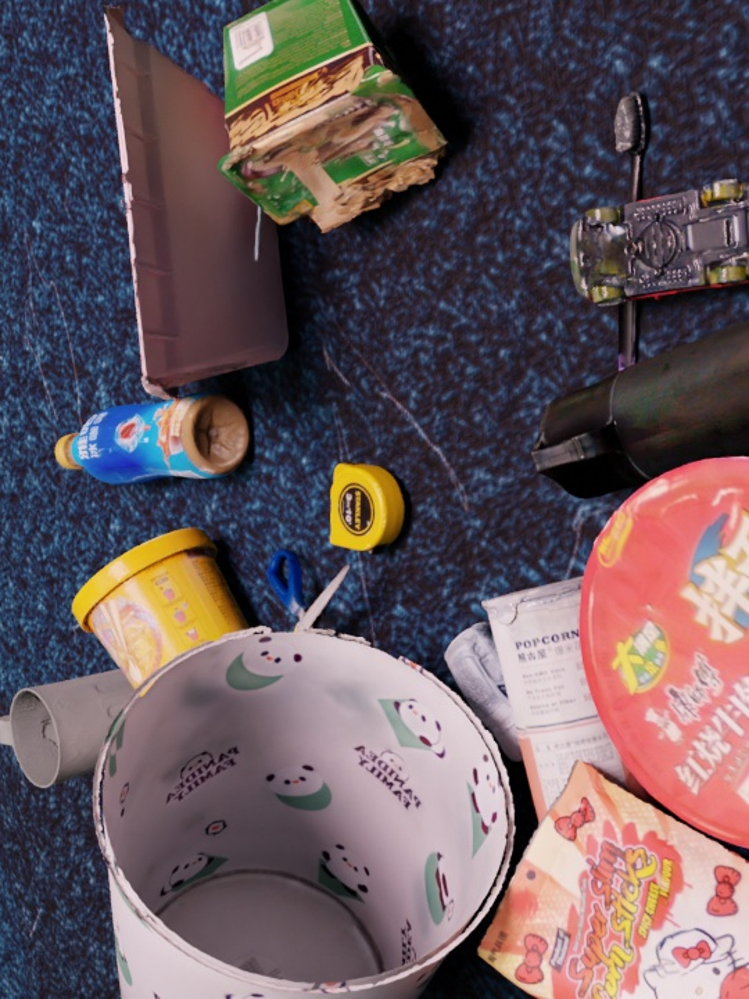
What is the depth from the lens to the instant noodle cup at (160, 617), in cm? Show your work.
Edge pixels: (79, 625), (215, 549)
Physical span parallel to the image plane ≈ 11.9 cm
Apparent span = sqrt((215 - 79)^2 + (625 - 549)^2) = 156 px
Focal length ≈ 1270 px
Depth = focal length * physical span / apparent span = 1270 * 11.9 / 156 = 96.9 cm
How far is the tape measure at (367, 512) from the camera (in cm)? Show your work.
Edge pixels: (365, 464), (365, 551)
Physical span parallel to the image plane ≈ 5.9 cm
Apparent span = 551 - 464 = 87 px
Depth = focal length * physical span / apparent span = 1270 * 5.9 / 87 = 86.1 cm
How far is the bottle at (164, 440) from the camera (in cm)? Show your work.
Edge pixels: (53, 447), (250, 434)
Physical span parallel to the image plane ≈ 15.7 cm
Apparent span = sqrt((250 - 53)^2 + (447 - 434)^2) = 197 px
Depth = focal length * physical span / apparent span = 1270 * 15.7 / 197 = 101.2 cm
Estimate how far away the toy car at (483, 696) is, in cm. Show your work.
Edge pixels: (469, 626), (515, 761)
Physical span parallel to the image plane ≈ 8.8 cm
Apparent span = sqrt((515 - 469)^2 + (761 - 626)^2) = 143 px
Depth = focal length * physical span / apparent span = 1270 * 8.8 / 143 = 78.2 cm
